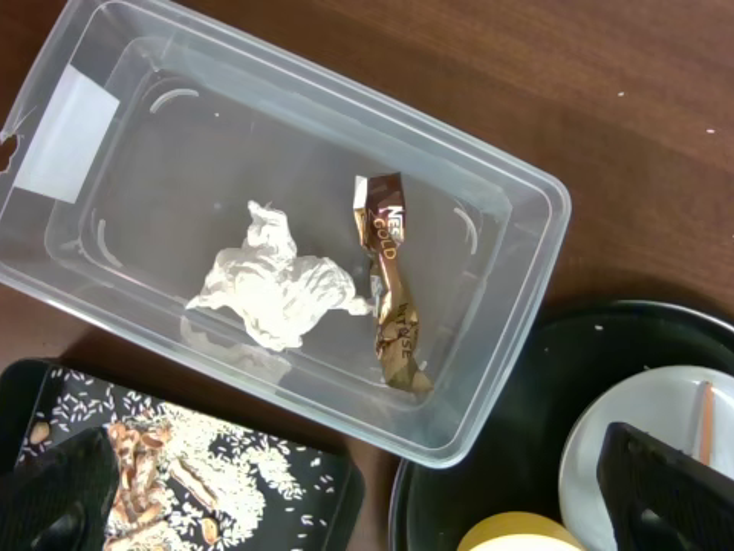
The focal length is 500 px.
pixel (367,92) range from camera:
0.29m
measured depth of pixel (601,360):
0.40m
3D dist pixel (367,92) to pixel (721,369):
0.35m
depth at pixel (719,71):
0.40m
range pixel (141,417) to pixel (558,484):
0.33m
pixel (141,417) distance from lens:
0.38m
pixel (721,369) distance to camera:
0.40m
